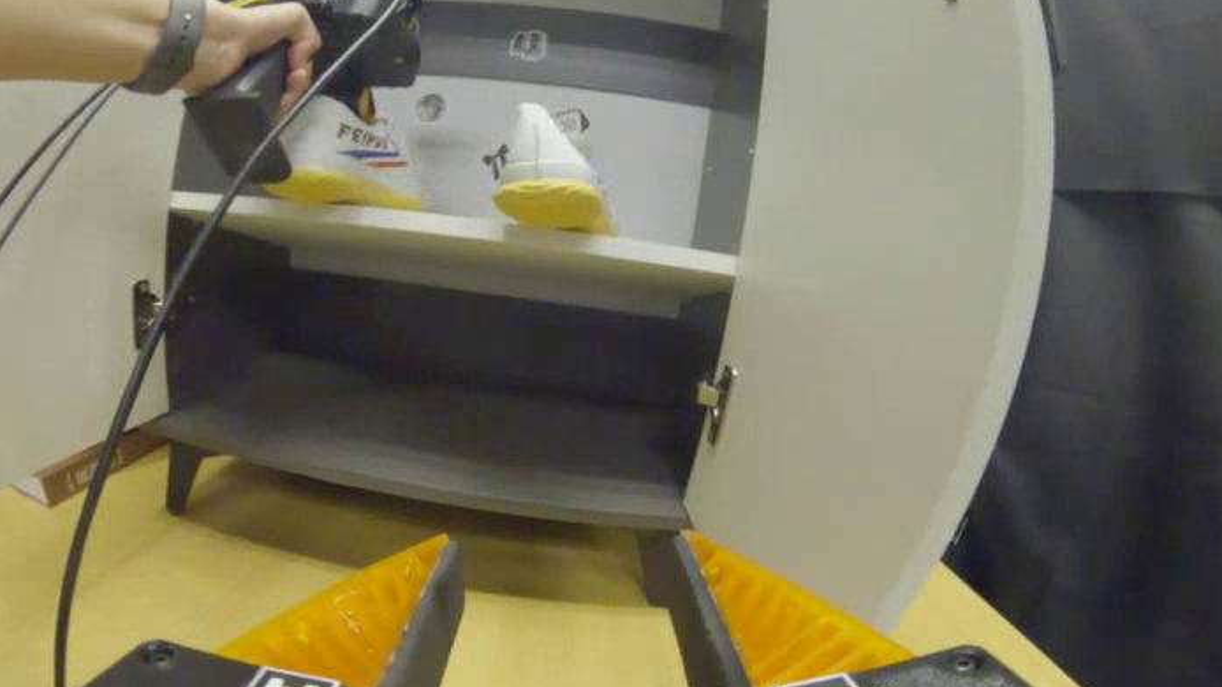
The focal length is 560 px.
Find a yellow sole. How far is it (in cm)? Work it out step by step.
Position in the image: (557, 205)
Edge pixels: (493, 197), (607, 209)
Apparent span = √((607 − 493)² + (209 − 197)²) = 115 px
Physical span ≈ 7.1 cm
Depth = focal length × physical span / apparent span = 560 × 7.1 / 115 = 34.6 cm
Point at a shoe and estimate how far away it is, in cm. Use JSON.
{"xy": [345, 152], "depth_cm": 34.1}
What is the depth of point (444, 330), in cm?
62.6
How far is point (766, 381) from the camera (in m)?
0.291
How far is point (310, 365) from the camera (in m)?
0.580
